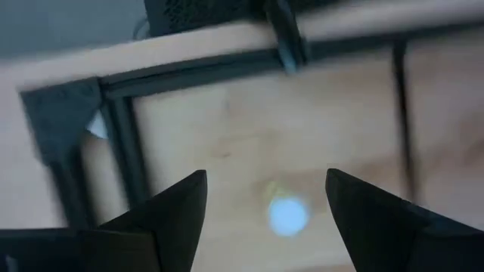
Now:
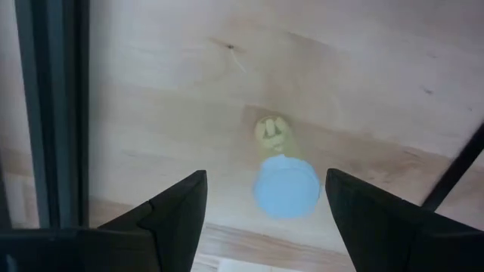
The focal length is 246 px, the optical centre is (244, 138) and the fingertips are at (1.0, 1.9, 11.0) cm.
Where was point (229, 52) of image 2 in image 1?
[226, 158]
